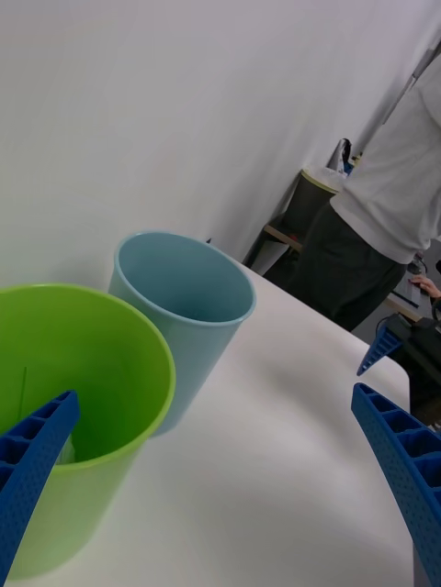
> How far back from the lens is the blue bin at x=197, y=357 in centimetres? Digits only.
38.0
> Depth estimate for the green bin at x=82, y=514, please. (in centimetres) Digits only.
26.3
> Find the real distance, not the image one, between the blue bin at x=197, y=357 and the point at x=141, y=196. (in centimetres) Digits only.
30.2
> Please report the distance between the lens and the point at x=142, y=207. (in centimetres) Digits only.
58.3
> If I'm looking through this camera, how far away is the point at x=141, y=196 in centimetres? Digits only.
56.3
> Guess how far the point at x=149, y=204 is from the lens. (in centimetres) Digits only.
59.5
